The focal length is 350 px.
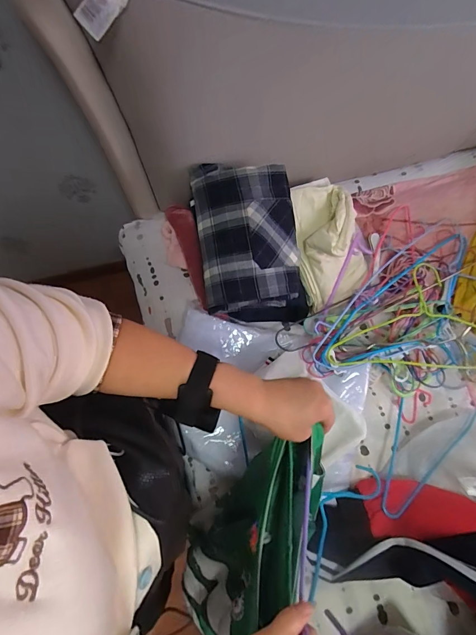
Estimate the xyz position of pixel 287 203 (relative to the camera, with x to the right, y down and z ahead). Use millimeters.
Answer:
(88, -203, 627)

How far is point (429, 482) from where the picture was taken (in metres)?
0.617

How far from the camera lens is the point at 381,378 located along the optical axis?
2.362 feet

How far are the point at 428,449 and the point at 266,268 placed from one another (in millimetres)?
451

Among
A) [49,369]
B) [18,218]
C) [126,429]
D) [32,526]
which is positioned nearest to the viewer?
[32,526]

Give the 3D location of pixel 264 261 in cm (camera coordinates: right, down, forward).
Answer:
(4.5, -9.5, 60.1)

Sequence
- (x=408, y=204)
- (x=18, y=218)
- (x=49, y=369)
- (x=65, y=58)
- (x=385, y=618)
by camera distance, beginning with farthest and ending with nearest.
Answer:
1. (x=18, y=218)
2. (x=408, y=204)
3. (x=385, y=618)
4. (x=65, y=58)
5. (x=49, y=369)

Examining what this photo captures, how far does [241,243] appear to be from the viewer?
60.2 centimetres

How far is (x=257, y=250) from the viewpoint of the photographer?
1.961ft

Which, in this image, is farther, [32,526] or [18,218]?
[18,218]

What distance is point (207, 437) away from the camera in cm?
65.6

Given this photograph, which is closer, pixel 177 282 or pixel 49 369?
pixel 49 369

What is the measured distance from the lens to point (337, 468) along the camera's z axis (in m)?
0.645

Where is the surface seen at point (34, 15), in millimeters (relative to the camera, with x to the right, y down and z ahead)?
(-237, -352, 409)

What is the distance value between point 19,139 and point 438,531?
111.5cm

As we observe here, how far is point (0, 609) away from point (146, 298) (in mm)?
640

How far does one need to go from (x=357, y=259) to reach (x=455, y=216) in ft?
0.856

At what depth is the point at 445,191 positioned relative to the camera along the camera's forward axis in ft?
2.689

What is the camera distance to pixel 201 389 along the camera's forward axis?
0.387m

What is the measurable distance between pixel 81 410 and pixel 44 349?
0.136 m

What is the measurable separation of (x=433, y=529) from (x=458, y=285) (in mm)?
474

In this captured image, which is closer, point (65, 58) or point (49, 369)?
point (49, 369)

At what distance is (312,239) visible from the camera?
67.7cm
